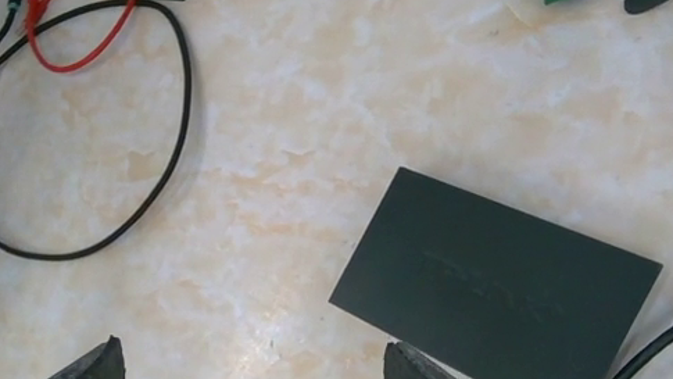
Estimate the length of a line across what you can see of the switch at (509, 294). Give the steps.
Actual span: about 15.6 cm
Edge pixels: (369, 224), (619, 349)
Apparent span = sqrt((619 - 369)^2 + (349 - 224)^2) = 280 px
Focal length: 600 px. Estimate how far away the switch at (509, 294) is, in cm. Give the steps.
Distance = focal length * actual span / apparent span = 600 * 15.6 / 280 = 33.4 cm
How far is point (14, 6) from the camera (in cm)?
63.7
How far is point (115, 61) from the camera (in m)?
0.565
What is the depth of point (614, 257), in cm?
32.0
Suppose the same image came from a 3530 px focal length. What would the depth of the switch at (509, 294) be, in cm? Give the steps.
Distance = focal length * actual span / apparent span = 3530 * 15.6 / 280 = 196.7 cm
